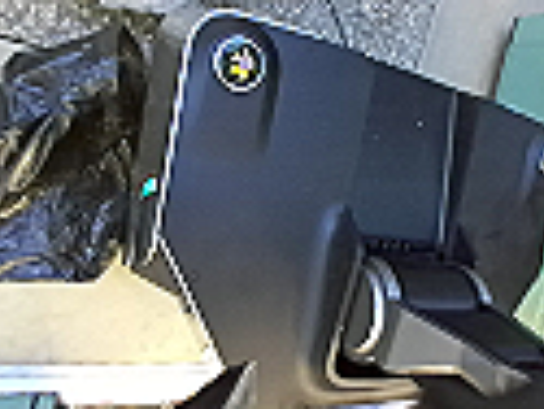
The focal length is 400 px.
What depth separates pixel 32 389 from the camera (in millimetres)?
715

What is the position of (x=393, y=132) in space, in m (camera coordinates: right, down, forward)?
(0.172, -0.101, 0.542)

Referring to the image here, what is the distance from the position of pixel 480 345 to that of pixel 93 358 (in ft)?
2.162

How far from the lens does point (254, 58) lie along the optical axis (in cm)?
41.2

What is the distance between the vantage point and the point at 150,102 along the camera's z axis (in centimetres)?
46.7

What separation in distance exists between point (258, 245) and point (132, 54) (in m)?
0.336

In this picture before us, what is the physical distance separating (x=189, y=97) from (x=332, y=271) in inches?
9.88

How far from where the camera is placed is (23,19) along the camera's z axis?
0.578m

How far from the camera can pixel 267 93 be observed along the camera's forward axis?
16.72 inches

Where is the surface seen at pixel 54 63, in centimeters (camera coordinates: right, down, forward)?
(-28.9, -18.9, 55.5)

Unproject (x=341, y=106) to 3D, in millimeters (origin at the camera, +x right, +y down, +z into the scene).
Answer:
(83, -116, 459)

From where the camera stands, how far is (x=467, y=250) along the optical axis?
0.560m

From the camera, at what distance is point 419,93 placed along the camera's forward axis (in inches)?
21.71

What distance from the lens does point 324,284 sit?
0.467m

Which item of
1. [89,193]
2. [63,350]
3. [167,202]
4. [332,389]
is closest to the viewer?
[167,202]

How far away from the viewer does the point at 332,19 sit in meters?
0.719

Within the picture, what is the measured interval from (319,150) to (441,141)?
0.784ft

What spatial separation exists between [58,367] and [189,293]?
0.453 m

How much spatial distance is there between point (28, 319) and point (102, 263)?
0.222 m

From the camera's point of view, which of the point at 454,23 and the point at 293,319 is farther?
the point at 454,23

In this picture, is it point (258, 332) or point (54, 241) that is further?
point (54, 241)

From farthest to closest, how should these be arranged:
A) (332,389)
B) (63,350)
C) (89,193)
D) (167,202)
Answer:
(63,350), (89,193), (332,389), (167,202)
